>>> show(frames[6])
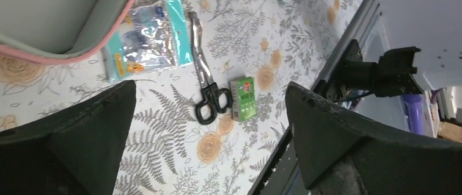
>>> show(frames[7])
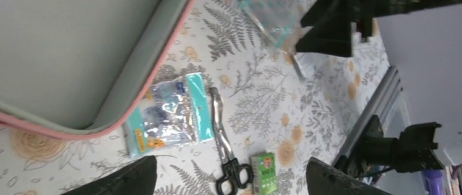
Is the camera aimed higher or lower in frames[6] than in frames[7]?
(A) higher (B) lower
B
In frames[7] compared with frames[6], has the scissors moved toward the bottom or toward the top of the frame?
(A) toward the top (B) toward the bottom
B
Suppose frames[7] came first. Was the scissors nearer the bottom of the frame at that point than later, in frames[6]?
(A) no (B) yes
B
